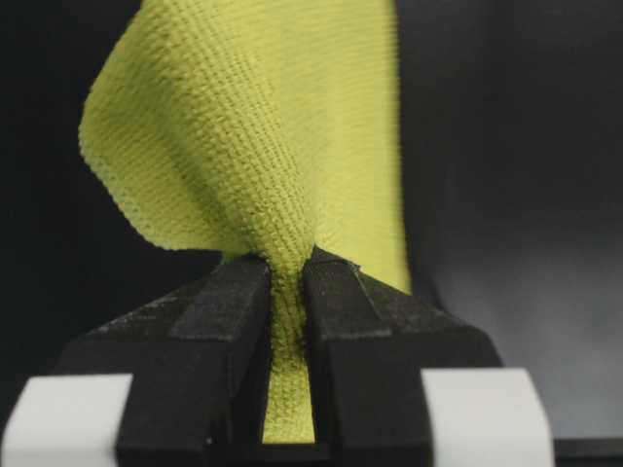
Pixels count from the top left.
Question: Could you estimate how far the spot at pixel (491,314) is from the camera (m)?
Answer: It's about 0.286 m away.

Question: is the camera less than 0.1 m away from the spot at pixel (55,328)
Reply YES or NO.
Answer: NO

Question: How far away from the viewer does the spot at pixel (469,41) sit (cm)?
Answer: About 26.1 cm from the camera.

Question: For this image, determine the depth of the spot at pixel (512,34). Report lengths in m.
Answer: Looks like 0.259 m.

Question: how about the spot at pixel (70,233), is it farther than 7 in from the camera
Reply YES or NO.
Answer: YES

